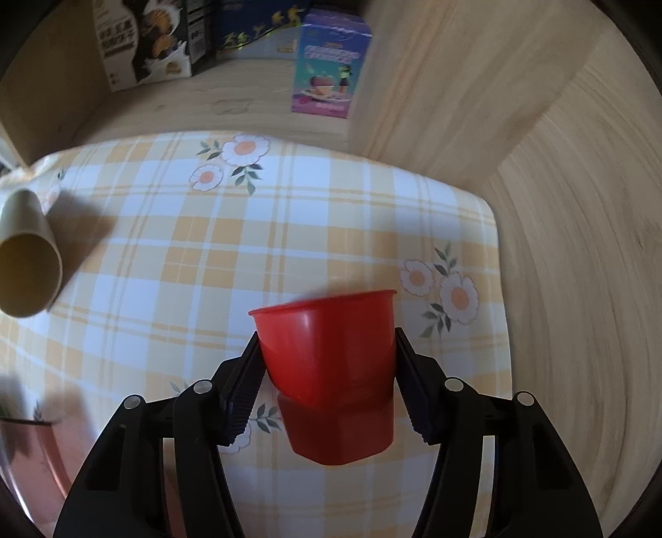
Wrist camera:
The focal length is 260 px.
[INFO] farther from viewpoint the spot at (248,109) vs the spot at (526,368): The spot at (248,109)
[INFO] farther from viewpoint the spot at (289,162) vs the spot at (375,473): The spot at (289,162)
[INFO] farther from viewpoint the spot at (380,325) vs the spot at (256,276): The spot at (256,276)
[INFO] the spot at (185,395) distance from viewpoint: 6.5 cm
